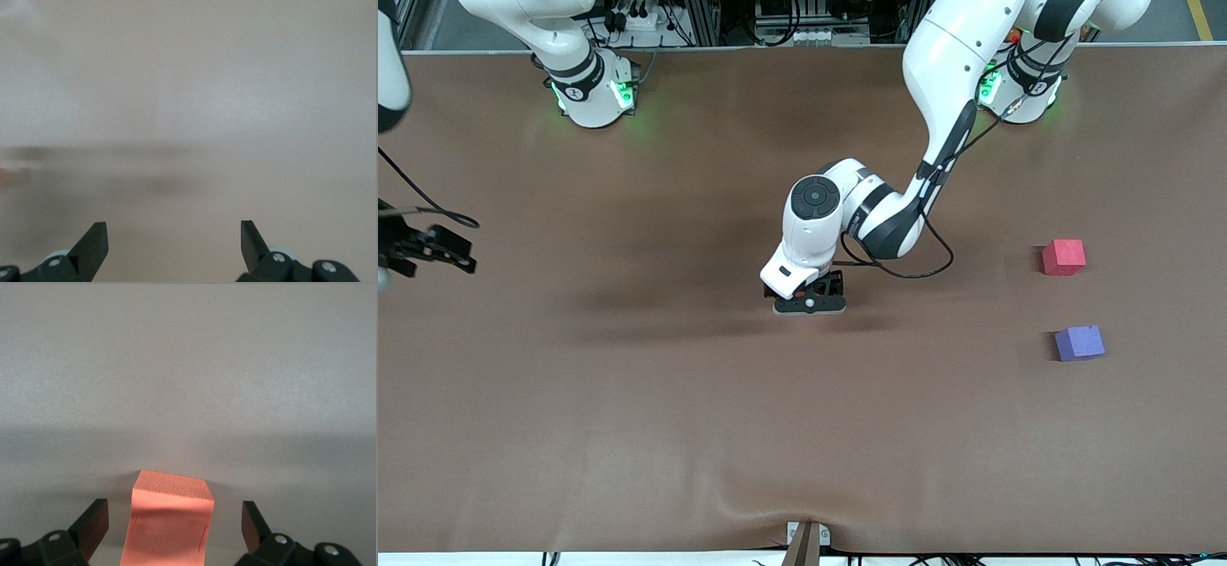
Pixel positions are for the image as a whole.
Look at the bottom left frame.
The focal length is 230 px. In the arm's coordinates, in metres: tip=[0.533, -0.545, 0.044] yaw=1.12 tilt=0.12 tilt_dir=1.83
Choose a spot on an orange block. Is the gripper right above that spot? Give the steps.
Orange block: at (170, 492)
Where the gripper would land: (175, 513)
Offset right in the image ≈ -0.003 m
Offset up in the image ≈ 0.018 m
Image right, in the arm's axes = (cos(yaw), sin(yaw)) = (cos(1.12), sin(1.12)) = (0.436, 0.900)
Image up, in the arm's axes = (-sin(yaw), cos(yaw)) = (-0.900, 0.436)
Move = offset right · image right + offset up · image up = -0.003 · (0.436, 0.900) + 0.018 · (-0.900, 0.436) = (-0.018, 0.005) m
New position = tip + move = (0.533, -0.545) + (-0.018, 0.005) = (0.515, -0.540) m
Length of the move = √((-0.018)² + 0.005²) = 0.019 m
Lined up (within 0.02 m)? 0.019 < 0.02, so yes
